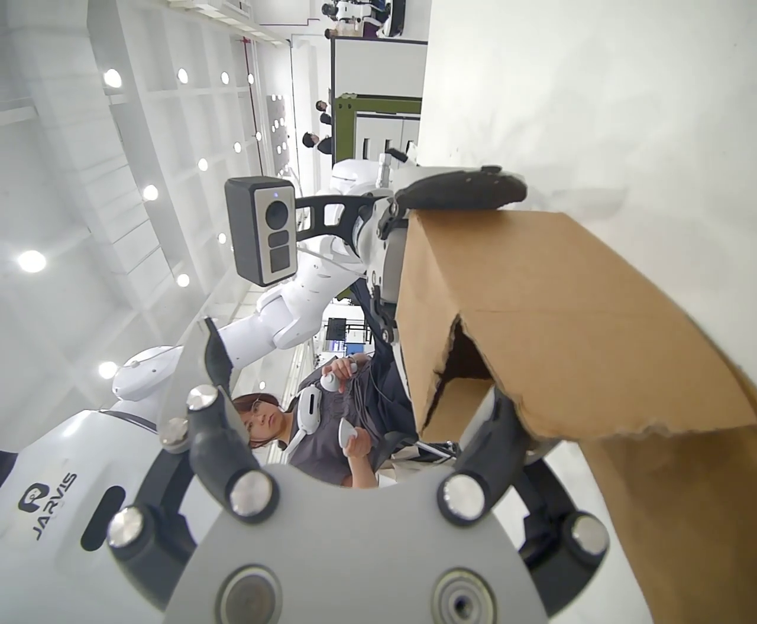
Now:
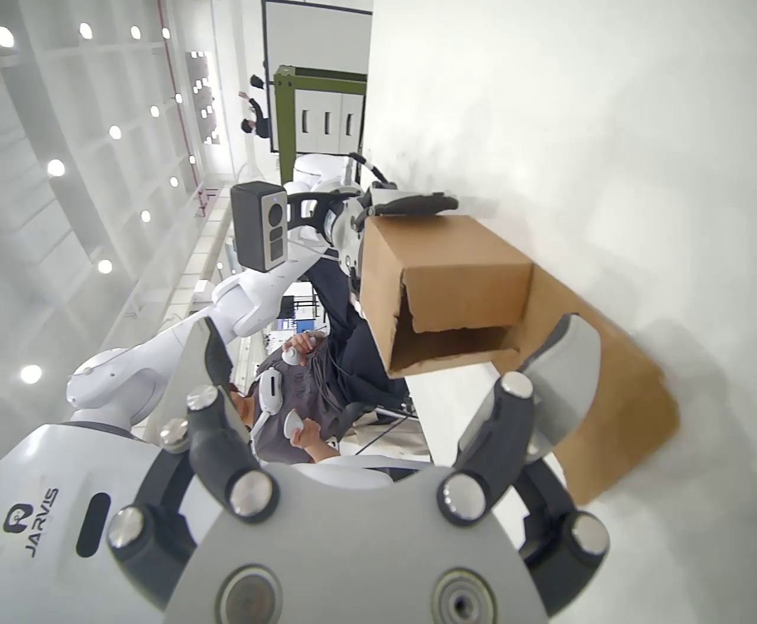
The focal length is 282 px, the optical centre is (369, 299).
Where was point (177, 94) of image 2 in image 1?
[257, 132]
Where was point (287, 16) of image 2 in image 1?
[354, 51]
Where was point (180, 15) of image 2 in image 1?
[263, 63]
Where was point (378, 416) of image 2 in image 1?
[420, 451]
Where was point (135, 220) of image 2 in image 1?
[213, 241]
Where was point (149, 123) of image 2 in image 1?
[232, 157]
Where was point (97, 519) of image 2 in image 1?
[108, 513]
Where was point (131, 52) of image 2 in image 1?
[220, 95]
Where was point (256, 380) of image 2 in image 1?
[297, 397]
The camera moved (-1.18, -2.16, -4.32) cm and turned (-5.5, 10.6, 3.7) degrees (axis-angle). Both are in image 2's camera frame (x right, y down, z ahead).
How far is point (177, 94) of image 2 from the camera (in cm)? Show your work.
In image 1: (257, 132)
Lens distortion: too large to triangulate
Depth ≈ 616.6 cm
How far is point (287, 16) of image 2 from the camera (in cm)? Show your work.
In image 1: (354, 51)
Lens distortion: too large to triangulate
Depth ≈ 116.8 cm
